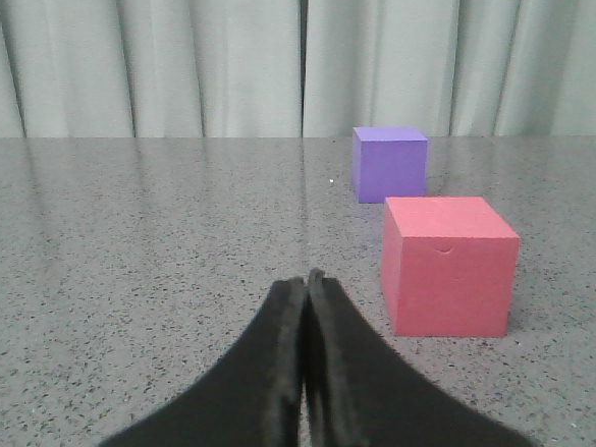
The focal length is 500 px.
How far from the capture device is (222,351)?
0.872 feet

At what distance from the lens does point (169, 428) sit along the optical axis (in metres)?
0.064

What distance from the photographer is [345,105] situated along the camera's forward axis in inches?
27.88

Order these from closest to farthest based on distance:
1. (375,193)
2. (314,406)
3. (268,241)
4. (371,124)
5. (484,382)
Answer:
(314,406)
(484,382)
(268,241)
(375,193)
(371,124)

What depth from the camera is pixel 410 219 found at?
274mm

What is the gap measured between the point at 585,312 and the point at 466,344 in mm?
84

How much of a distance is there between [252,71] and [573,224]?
449 mm

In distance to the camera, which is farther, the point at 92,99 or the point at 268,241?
the point at 92,99

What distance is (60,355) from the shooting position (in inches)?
10.51

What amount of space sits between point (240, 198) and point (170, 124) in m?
0.279

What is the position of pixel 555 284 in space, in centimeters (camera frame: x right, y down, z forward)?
(16.7, 3.9, 32.7)

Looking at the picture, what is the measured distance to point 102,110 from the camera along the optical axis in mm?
691

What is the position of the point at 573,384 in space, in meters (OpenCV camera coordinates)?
(0.130, 0.076, 0.242)

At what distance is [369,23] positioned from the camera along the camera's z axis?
0.675 m

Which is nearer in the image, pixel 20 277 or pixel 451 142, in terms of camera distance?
pixel 20 277

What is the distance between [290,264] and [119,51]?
470mm

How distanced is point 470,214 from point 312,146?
40.4cm

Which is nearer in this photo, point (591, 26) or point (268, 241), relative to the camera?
point (268, 241)

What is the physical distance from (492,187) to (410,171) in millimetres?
107

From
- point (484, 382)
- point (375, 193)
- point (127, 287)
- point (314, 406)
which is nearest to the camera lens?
point (314, 406)

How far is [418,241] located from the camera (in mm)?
255

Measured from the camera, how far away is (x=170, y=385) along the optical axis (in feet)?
0.803

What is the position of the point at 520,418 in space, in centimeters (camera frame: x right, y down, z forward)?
(9.6, 8.5, 22.2)
